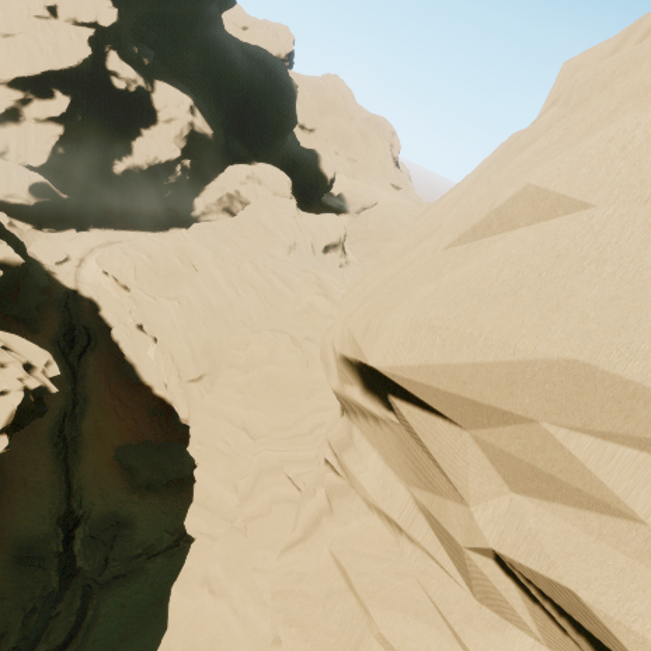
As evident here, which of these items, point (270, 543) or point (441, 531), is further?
point (270, 543)

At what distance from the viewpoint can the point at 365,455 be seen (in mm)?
6667

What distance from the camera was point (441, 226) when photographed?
4.91 m

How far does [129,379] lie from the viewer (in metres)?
42.3

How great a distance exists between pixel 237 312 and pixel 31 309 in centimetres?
1744

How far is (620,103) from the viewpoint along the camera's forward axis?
3.15 metres

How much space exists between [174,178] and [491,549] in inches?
2605

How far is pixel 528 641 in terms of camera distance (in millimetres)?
4307

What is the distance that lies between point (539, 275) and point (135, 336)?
45.8 metres

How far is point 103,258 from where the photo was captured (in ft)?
161

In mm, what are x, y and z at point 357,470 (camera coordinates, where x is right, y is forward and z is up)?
(502, 6828, -2091)

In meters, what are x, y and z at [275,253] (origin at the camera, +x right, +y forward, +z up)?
(-5.13, 48.29, 7.95)

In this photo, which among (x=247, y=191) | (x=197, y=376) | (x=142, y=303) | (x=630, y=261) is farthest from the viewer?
(x=247, y=191)

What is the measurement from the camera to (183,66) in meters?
66.1

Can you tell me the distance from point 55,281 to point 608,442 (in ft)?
173

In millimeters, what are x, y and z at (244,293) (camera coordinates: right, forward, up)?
(-7474, 43685, 3235)

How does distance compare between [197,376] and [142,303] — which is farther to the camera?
[142,303]

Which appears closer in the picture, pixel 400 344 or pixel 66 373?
pixel 400 344

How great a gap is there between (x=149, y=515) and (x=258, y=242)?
89.8 feet

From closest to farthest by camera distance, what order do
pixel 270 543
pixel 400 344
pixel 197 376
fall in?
pixel 400 344 → pixel 270 543 → pixel 197 376

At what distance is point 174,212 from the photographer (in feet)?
225

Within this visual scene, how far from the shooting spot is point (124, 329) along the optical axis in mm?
45154

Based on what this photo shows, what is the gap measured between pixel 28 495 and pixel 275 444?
88.3ft
